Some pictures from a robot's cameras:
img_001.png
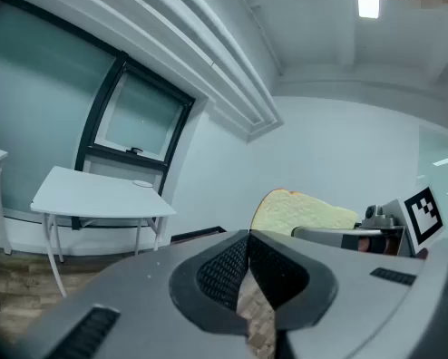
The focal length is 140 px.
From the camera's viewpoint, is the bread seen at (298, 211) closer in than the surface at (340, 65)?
Yes
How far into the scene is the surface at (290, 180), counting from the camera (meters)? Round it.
1.6 m
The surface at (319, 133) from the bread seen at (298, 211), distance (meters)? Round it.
1.8 m
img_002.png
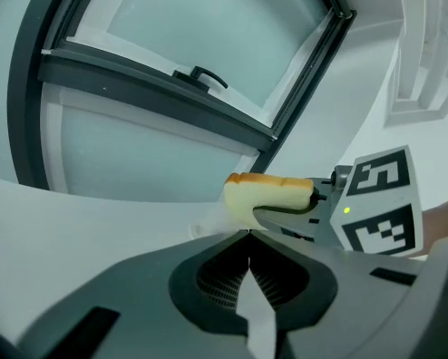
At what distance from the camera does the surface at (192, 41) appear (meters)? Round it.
0.3 m
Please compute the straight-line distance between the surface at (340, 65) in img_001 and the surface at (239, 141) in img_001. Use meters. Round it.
2.0 m
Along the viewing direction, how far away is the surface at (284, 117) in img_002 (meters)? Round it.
0.5 m
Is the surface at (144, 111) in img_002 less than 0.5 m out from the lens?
Yes
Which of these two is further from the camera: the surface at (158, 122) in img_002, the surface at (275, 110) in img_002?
The surface at (275, 110) in img_002
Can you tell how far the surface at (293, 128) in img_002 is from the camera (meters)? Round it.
0.5 m
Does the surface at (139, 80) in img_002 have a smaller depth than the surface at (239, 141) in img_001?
Yes
